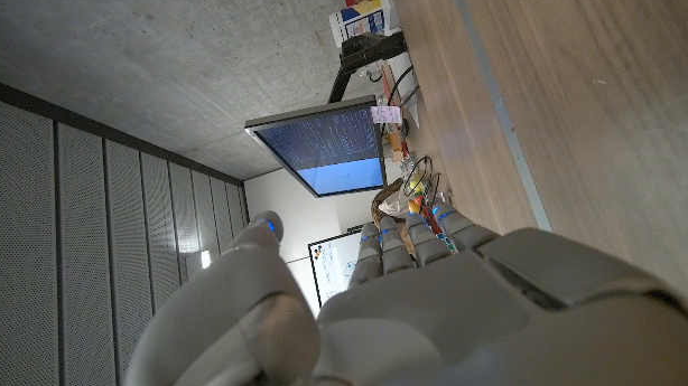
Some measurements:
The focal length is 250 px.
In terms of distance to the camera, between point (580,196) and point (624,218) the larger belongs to point (580,196).
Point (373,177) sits 1.07 m from the camera.
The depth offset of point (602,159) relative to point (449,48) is -0.23 m.
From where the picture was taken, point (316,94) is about 1.83 m away.
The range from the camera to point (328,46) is 1.50 m.
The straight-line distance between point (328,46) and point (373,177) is 0.87 m.
